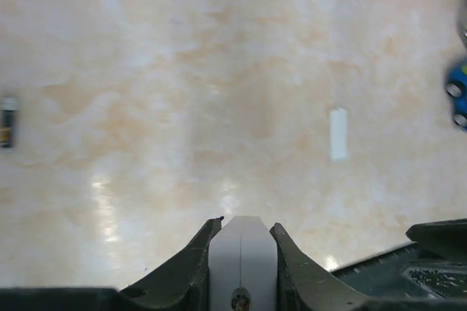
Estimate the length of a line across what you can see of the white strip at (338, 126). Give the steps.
Actual size ≈ 6.1 cm
Edge pixels: (338, 108), (338, 160)
Size in pixels = 160 − 108 = 52 px
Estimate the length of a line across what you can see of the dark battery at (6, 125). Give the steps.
Actual size ≈ 3.9 cm
Edge pixels: (5, 149), (9, 96)
Size in pixels = √((9 − 5)² + (149 − 96)²) = 53 px
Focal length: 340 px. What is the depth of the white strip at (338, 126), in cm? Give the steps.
Distance from the camera = focal length × actual size ÷ size in pixels = 340 × 6.1 ÷ 52 = 39.9 cm
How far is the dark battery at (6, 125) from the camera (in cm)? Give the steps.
Distance from the camera = focal length × actual size ÷ size in pixels = 340 × 3.9 ÷ 53 = 25.0 cm
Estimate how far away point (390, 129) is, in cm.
43.2
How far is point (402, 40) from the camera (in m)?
0.406
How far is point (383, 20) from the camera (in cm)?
38.7
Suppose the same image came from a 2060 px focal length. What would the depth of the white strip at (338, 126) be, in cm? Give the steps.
Distance from the camera = focal length × actual size ÷ size in pixels = 2060 × 6.1 ÷ 52 = 241.7 cm
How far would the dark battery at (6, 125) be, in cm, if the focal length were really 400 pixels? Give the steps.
Distance from the camera = focal length × actual size ÷ size in pixels = 400 × 3.9 ÷ 53 = 29.4 cm
